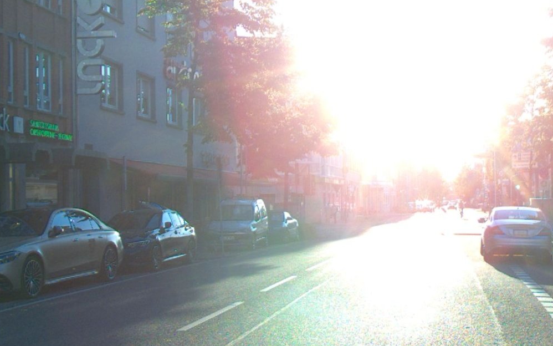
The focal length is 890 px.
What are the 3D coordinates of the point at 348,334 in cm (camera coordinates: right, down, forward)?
(89, 191, 1102)

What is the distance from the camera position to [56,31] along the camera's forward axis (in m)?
27.0

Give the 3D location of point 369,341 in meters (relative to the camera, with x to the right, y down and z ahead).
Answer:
(1.09, 1.90, 10.49)

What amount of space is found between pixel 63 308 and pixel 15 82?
1055cm

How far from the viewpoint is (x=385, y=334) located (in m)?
11.0

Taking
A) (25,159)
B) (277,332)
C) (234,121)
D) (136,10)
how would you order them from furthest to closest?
(136,10), (234,121), (25,159), (277,332)

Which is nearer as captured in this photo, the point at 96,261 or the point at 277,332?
the point at 277,332

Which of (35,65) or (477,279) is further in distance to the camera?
(35,65)

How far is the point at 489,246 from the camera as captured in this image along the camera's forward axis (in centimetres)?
2316

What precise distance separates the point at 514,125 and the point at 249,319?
114ft

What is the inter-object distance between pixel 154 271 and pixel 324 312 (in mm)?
8641

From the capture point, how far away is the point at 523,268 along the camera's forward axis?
2342 centimetres

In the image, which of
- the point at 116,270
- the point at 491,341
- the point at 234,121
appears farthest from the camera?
the point at 234,121

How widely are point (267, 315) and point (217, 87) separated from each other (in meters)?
14.3

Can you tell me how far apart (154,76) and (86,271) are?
18685 mm

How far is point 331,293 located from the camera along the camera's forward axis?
16004 millimetres

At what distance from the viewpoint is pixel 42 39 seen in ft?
86.0

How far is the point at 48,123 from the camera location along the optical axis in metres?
26.2

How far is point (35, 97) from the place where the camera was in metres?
25.6

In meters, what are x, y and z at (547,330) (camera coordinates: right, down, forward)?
(3.54, 1.96, 11.40)

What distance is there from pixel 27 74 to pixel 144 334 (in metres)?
15.4

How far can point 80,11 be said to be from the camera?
92.6ft
